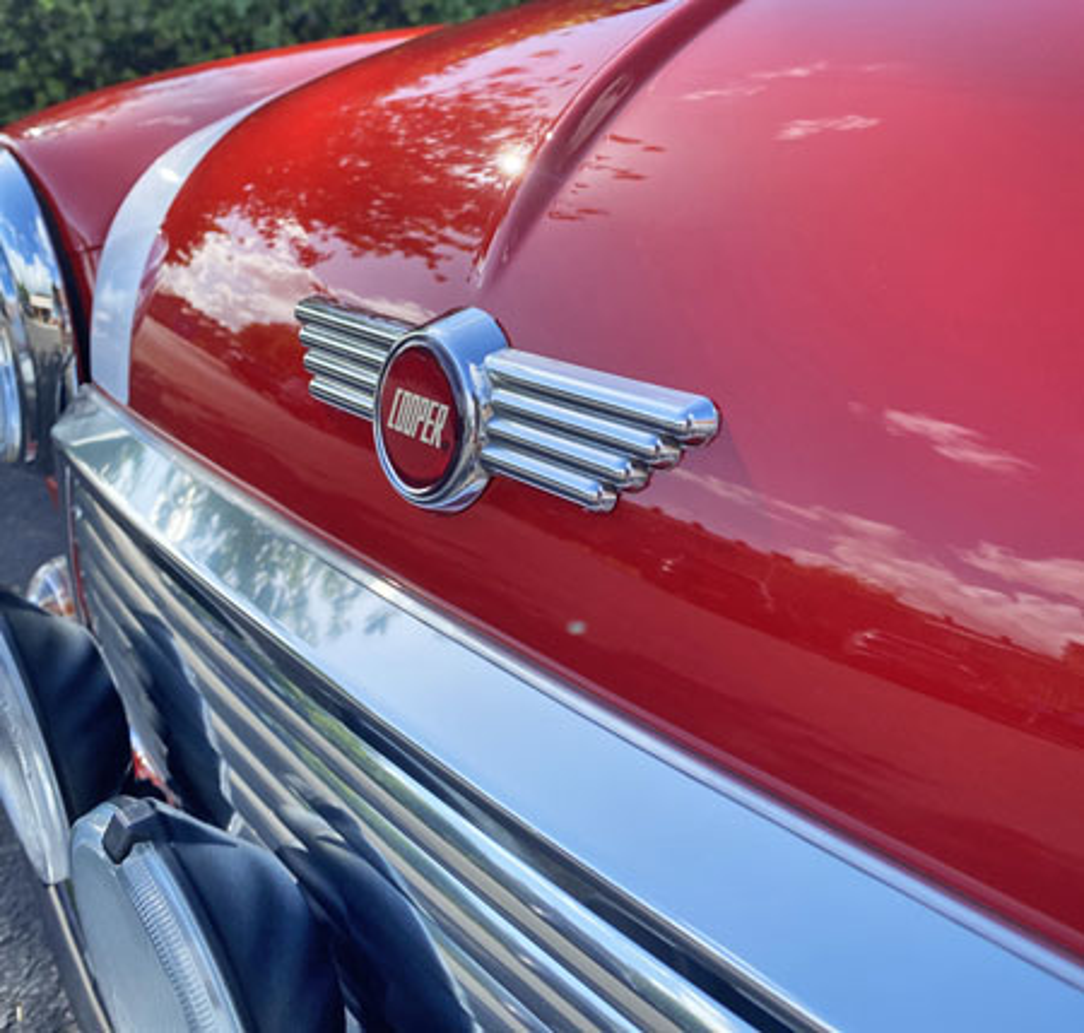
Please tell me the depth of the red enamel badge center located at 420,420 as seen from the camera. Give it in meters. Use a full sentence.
The distance from the camera to the red enamel badge center located at 420,420 is 0.549 m.
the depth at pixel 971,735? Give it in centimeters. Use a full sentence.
The z-distance from the camera to pixel 971,735 is 44.6 cm.
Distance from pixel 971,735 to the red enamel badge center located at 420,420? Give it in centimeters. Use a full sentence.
Measured in 3D, the distance from the red enamel badge center located at 420,420 to pixel 971,735 is 19.1 cm.
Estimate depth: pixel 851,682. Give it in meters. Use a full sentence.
Along the camera's viewing axis, pixel 851,682 is 0.462 m out.
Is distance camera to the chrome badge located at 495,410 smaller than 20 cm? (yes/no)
No.
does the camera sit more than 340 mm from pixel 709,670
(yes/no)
Yes.
